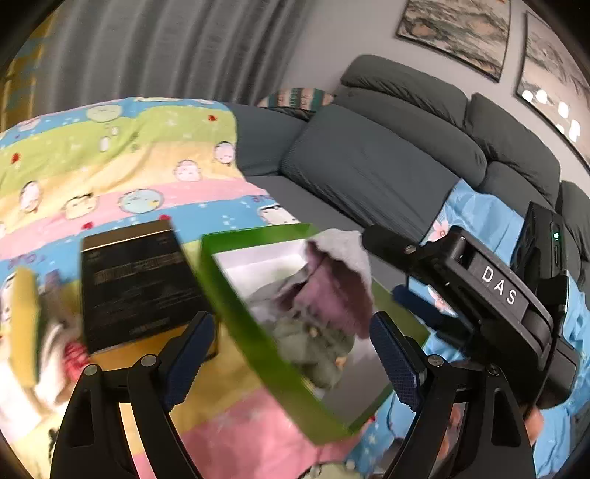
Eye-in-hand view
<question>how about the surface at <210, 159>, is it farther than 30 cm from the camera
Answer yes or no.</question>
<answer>Yes.</answer>
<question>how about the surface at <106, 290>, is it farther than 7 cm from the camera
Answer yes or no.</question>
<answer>Yes.</answer>
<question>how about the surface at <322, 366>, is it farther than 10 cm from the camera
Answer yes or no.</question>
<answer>Yes.</answer>
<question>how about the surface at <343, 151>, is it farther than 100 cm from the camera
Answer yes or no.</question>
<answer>No.</answer>
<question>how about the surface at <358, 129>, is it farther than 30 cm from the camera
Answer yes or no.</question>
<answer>Yes.</answer>
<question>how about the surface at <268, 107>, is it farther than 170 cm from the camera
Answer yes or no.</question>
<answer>No.</answer>
